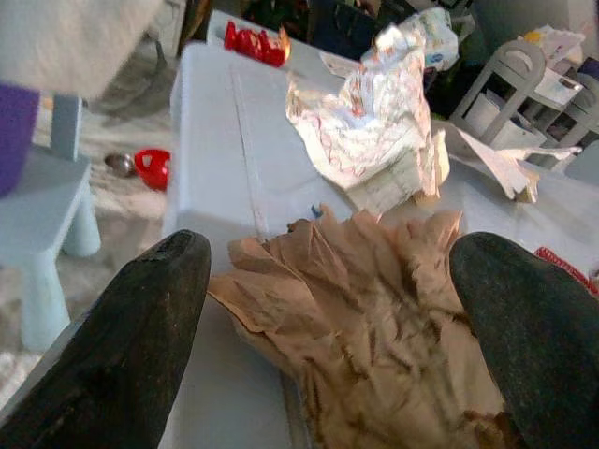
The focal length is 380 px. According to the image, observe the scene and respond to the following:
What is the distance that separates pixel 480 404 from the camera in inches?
3.80

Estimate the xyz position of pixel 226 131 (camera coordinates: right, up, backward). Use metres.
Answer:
(-0.036, 0.045, -0.194)

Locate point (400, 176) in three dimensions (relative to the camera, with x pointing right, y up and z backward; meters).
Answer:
(0.050, 0.021, -0.185)

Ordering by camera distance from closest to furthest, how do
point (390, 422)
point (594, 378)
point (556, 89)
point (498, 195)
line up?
point (594, 378), point (390, 422), point (498, 195), point (556, 89)

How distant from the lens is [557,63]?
4.574 feet

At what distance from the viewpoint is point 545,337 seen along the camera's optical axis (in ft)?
0.221

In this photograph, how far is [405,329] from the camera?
113 millimetres

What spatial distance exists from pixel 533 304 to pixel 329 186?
0.131 m

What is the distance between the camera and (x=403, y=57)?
0.262 m

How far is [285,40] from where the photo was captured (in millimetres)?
1020

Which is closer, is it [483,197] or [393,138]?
[393,138]

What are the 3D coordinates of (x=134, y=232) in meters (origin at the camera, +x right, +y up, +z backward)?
(-0.434, -0.034, -1.025)

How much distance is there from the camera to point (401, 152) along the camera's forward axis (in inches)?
7.65

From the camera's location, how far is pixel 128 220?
104.7cm

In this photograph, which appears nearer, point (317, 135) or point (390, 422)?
point (390, 422)

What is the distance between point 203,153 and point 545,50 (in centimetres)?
171.9

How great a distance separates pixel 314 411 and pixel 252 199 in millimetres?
92

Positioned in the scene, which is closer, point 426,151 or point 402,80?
point 426,151

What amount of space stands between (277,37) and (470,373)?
3.543ft

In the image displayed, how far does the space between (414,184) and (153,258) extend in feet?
0.442

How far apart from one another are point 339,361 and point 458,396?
0.032 m

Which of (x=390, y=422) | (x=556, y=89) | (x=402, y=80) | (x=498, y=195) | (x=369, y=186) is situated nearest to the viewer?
(x=390, y=422)

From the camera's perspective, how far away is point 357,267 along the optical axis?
13.1 centimetres
